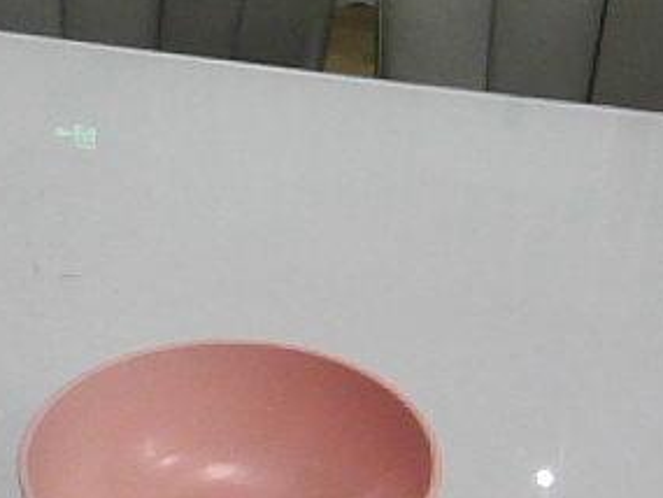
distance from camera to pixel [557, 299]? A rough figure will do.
0.60 metres
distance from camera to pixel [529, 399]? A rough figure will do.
0.51 metres
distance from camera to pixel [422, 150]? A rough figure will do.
0.79 metres
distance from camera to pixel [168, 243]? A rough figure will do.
0.63 metres
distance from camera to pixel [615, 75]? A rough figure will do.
1.32 metres
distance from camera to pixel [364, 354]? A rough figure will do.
0.54 metres
